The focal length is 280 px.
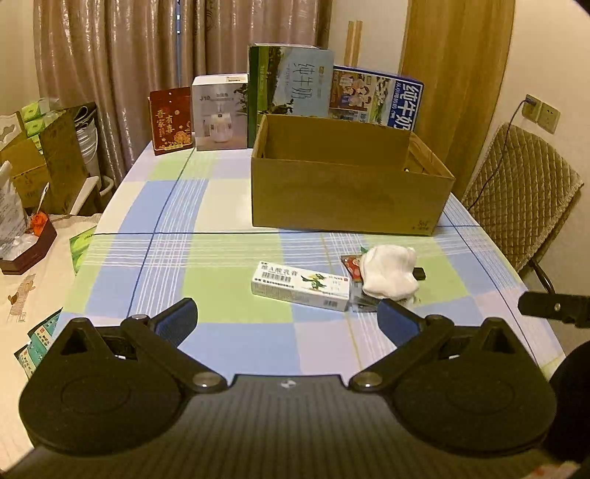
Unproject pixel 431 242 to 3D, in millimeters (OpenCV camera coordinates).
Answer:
(268, 15, 470)

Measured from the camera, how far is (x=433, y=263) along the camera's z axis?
429mm

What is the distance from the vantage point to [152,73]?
121.1 centimetres

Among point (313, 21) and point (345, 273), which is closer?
point (345, 273)

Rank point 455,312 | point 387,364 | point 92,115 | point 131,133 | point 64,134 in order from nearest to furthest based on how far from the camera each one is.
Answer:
point 387,364, point 455,312, point 64,134, point 92,115, point 131,133

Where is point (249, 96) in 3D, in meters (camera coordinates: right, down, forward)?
(-0.097, -0.328, 0.594)

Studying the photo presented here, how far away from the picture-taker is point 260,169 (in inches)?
15.29

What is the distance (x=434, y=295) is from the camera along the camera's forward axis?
37.6cm

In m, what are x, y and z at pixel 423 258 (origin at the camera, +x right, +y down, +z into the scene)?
(0.232, 0.043, 0.437)

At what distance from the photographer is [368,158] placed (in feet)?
1.962

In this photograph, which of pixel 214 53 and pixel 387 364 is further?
pixel 214 53

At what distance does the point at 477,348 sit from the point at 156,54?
65.83 inches

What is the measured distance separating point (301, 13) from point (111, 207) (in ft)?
4.642

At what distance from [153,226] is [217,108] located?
334mm

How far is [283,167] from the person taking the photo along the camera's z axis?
0.385 m

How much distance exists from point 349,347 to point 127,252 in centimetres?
36.5

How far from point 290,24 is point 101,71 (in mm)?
1097

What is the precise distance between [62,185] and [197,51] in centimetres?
96.3

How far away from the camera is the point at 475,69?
27.32 inches

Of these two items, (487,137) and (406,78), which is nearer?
(406,78)

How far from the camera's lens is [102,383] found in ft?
0.159

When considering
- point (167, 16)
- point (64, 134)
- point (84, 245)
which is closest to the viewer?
point (84, 245)

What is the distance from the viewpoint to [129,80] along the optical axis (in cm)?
119.4
